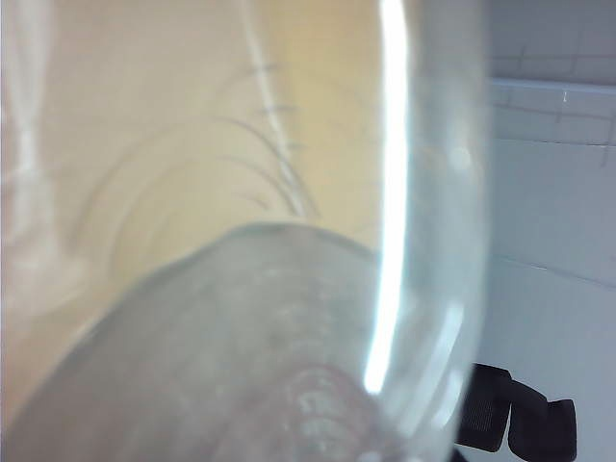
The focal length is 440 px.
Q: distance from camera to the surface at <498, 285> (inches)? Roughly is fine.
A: approx. 65 in
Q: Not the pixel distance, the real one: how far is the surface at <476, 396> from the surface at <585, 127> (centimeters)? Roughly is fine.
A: approx. 97 cm
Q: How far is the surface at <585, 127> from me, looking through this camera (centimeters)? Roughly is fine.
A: approx. 147 cm
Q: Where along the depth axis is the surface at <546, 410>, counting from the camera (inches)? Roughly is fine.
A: approx. 45 in
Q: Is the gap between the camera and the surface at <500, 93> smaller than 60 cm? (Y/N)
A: N
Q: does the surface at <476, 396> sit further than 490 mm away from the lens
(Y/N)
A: Y
